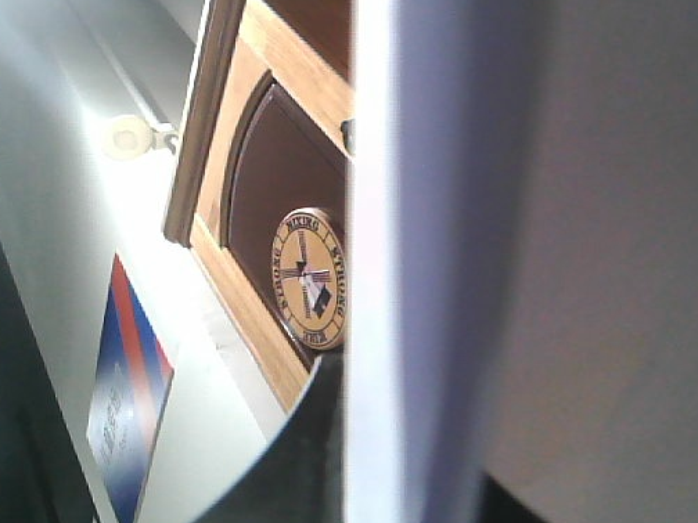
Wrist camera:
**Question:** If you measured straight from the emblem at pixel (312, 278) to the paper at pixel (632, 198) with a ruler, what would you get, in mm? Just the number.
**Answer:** 454

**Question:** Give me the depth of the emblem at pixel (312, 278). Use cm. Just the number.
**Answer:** 74.7

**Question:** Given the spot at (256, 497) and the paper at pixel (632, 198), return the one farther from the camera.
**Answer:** paper at pixel (632, 198)

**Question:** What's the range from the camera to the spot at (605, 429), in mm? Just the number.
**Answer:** 366

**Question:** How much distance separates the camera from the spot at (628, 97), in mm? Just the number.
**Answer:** 317

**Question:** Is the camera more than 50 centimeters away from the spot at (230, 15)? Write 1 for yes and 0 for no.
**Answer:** 1

